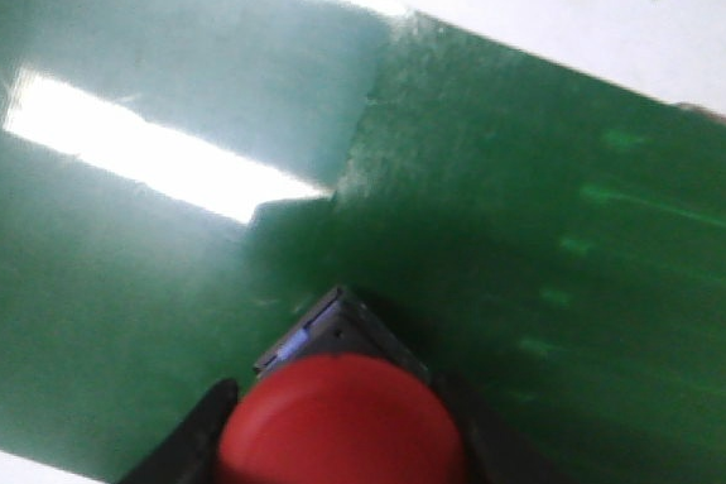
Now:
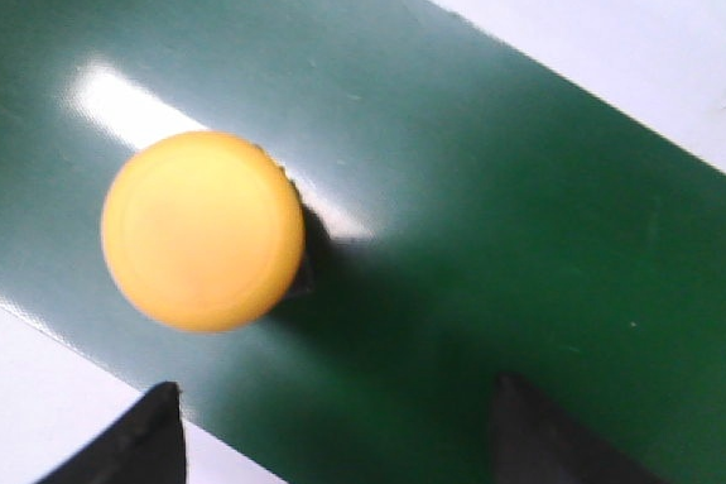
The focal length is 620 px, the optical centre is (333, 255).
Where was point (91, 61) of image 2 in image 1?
out of view
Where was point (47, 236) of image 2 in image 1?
out of view
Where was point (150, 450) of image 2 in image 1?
on the gripper
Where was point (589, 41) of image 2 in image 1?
out of view
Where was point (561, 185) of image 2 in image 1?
[398, 113]
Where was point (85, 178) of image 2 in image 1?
out of view
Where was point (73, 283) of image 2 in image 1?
out of view
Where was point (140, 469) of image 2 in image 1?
on the gripper
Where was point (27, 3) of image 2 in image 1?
out of view
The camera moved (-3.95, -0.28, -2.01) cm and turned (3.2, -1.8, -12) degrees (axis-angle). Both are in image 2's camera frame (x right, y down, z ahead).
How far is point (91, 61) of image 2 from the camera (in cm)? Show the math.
In image 1: out of view, so can't triangulate
Depth by eye ~ 19.1 cm
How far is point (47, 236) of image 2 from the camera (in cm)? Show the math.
In image 1: out of view, so can't triangulate
Depth by eye ~ 19.1 cm
